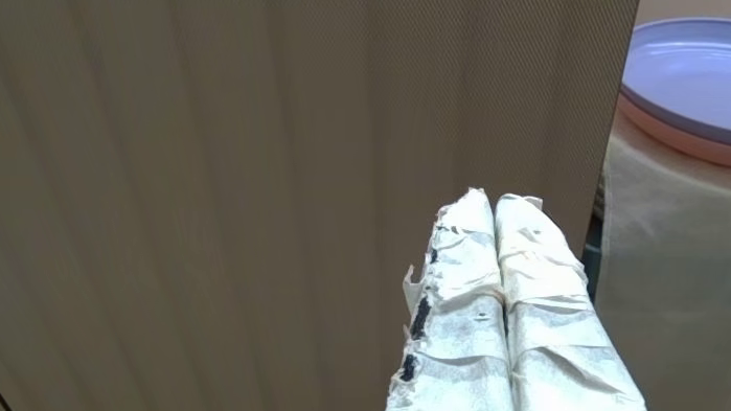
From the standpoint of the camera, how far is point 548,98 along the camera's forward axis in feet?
1.055

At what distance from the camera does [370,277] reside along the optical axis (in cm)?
40.0

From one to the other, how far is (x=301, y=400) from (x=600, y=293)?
220 mm

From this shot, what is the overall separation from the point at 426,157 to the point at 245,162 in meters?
0.092

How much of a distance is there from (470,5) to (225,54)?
113 mm

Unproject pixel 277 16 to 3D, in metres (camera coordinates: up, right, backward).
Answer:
(0.082, -0.037, -0.308)

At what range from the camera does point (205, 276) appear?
1.345 ft

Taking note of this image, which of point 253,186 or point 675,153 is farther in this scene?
point 675,153

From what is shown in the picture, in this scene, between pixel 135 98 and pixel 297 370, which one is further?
pixel 297 370

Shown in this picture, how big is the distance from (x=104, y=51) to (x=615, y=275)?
30.8cm

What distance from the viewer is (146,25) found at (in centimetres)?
31.8

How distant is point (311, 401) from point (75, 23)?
28.2 cm

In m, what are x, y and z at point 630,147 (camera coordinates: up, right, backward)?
(0.038, 0.173, -0.434)

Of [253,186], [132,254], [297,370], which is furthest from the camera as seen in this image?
[297,370]

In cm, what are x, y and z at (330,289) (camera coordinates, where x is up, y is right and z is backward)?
(-5.1, -2.0, -40.8)

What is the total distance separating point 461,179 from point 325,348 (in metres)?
0.159

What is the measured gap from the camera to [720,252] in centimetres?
39.7

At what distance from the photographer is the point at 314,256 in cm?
39.3

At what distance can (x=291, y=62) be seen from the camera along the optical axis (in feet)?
1.055

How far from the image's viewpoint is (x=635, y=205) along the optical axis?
1.351 feet

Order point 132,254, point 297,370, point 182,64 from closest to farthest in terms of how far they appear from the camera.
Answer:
point 182,64, point 132,254, point 297,370

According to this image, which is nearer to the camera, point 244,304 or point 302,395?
point 244,304

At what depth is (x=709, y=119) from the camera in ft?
1.473
